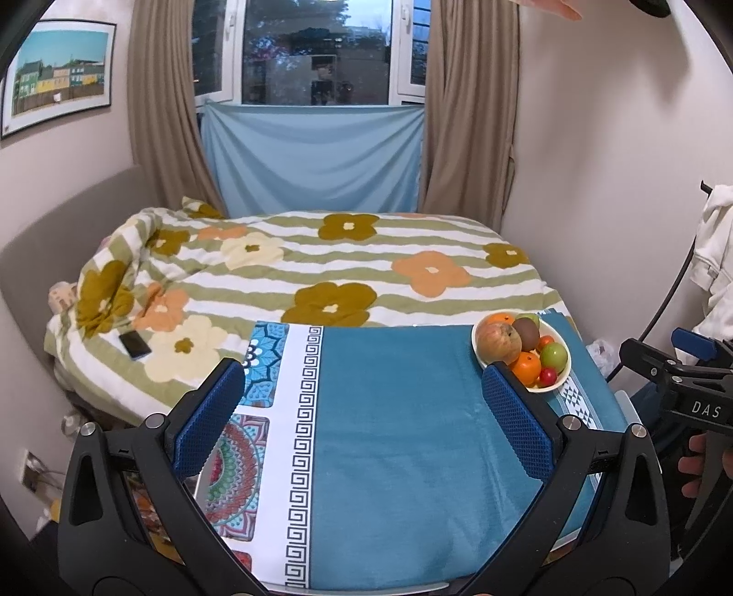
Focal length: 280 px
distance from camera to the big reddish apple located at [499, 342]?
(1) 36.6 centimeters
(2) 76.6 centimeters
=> 1
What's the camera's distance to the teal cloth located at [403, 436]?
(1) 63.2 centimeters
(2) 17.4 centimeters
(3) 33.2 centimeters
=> 3
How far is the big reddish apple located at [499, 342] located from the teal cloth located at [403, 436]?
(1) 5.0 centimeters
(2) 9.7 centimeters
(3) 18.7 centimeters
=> 3
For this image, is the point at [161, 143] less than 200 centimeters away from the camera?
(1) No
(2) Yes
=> 2
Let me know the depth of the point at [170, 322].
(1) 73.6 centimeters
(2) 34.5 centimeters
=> 1
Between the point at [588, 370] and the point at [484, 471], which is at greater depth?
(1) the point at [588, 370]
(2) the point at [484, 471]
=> 1
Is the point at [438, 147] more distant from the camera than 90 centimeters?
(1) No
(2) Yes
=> 2
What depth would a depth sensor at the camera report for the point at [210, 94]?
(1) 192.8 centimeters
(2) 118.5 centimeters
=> 2
